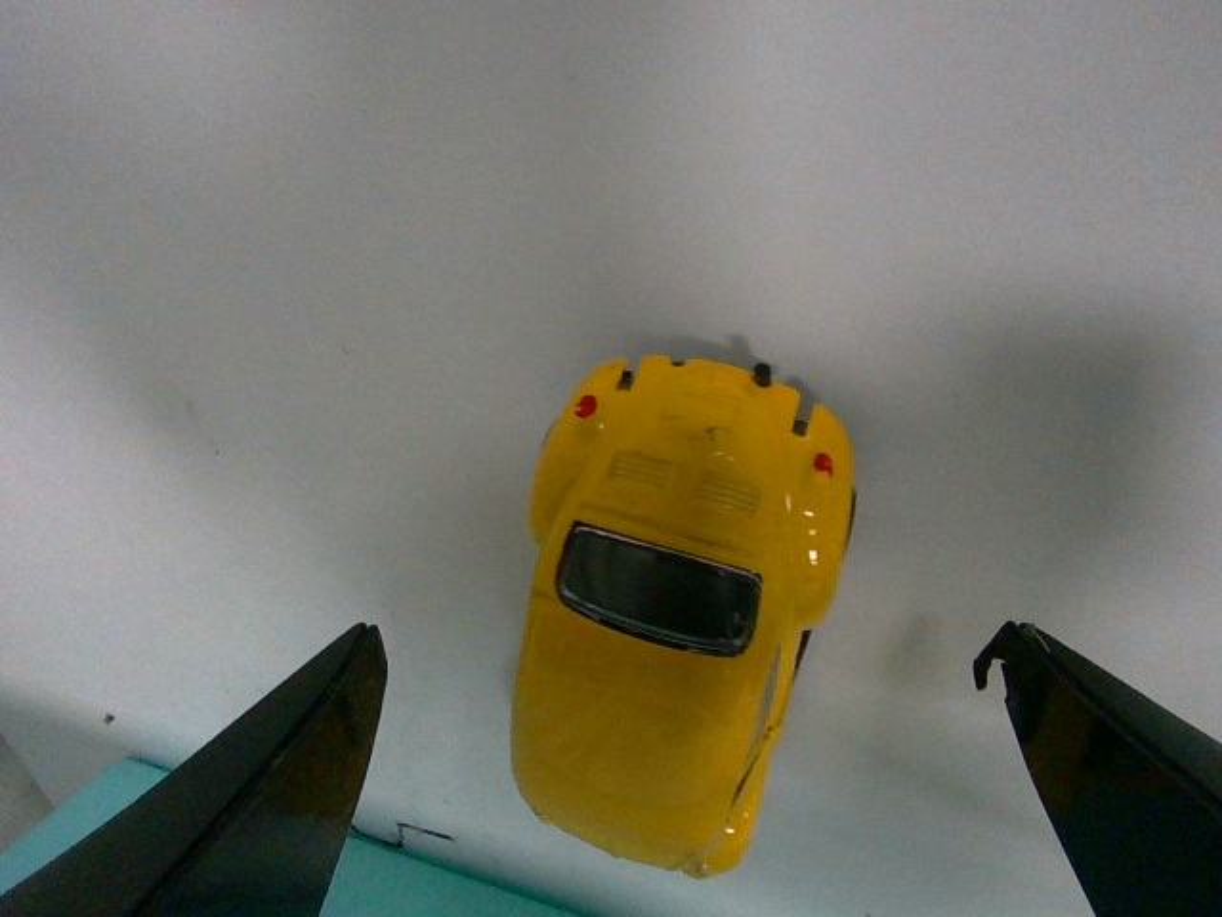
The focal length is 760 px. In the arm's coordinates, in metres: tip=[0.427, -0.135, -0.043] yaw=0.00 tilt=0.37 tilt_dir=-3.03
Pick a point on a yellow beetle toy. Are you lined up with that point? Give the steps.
Yellow beetle toy: pixel (673, 652)
Spot straight below the gripper: (676, 629)
Offset right in the picture ≈ 0.001 m
Offset up in the picture ≈ 0.002 m
Picture right, in the arm's axes = (cos(yaw), sin(yaw)) = (cos(0.00), sin(0.00)) = (1.000, 0.000)
Picture up, in the arm's axes = (-sin(yaw), cos(yaw)) = (0.000, 1.000)
Move = offset right × picture right + offset up × picture up = 0.001 × (1.000, 0.000) + 0.002 × (0.000, 1.000) = (0.001, 0.002) m
New position = tip + move = (0.427, -0.135) + (0.001, 0.002) = (0.428, -0.133) m
Length of the move = √(0.001² + 0.002²) = 0.002 m
Lined up (within 0.02 m)? 0.002 < 0.02, so yes
